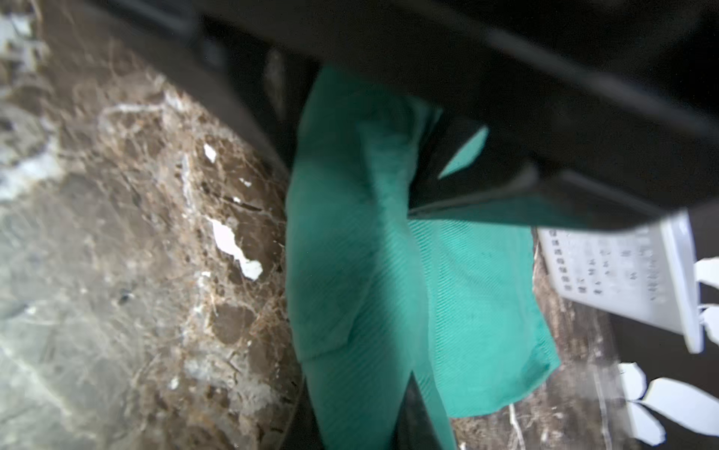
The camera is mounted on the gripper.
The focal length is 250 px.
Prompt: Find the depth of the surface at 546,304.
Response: 28.3 cm

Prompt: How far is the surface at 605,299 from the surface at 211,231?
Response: 36.5 cm

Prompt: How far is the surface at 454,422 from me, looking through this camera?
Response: 17.3 cm

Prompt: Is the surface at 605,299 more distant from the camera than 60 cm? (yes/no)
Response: no

